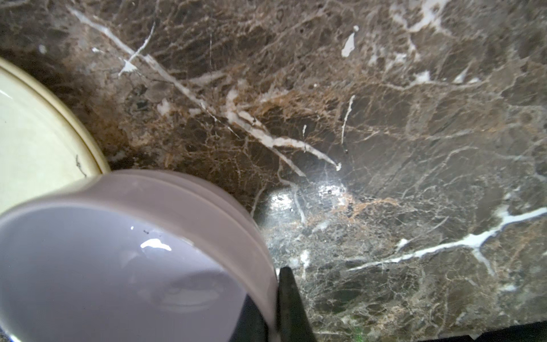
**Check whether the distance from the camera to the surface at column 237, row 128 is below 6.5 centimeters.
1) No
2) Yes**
1

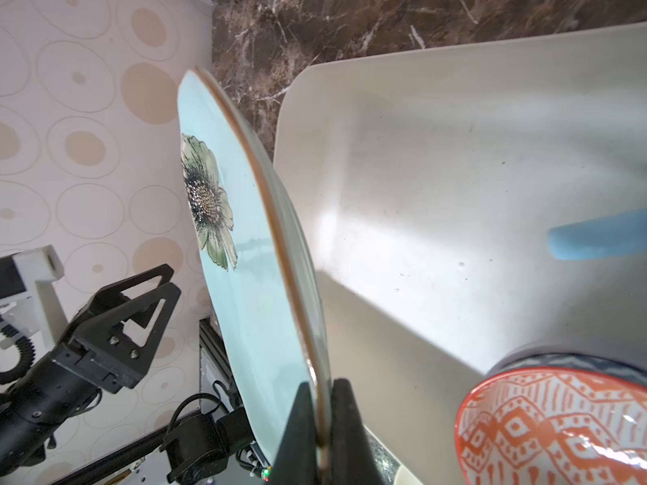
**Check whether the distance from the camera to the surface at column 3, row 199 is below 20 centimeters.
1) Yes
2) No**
2

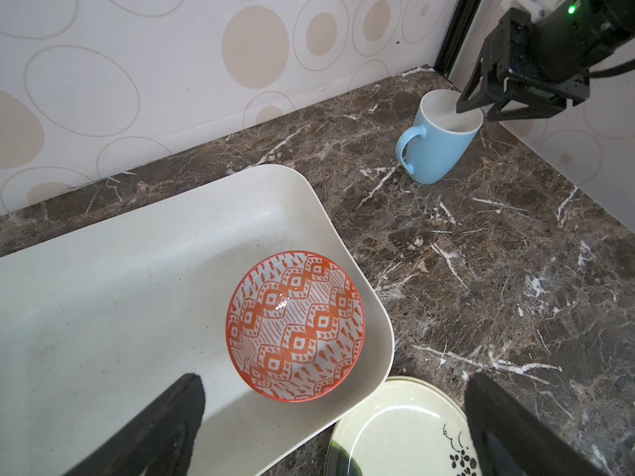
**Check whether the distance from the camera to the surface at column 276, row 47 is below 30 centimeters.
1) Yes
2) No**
2

